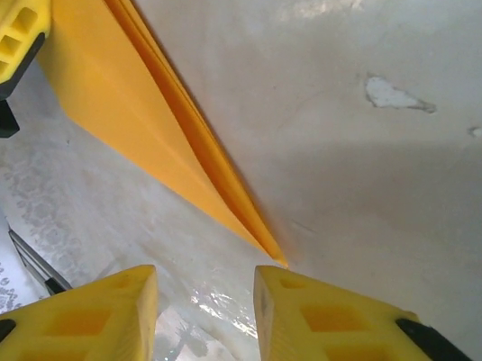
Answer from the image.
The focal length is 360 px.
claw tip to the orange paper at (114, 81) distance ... 8 cm.
